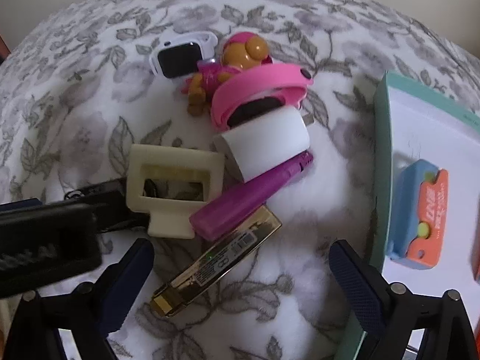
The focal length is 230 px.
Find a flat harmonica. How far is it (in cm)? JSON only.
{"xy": [216, 264], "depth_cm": 10.3}
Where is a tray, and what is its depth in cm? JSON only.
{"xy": [381, 174], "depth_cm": 12.0}
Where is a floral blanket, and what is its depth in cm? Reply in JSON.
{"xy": [272, 339], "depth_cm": 10.2}
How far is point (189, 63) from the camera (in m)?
0.168
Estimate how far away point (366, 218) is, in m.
0.125
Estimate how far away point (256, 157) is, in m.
0.107
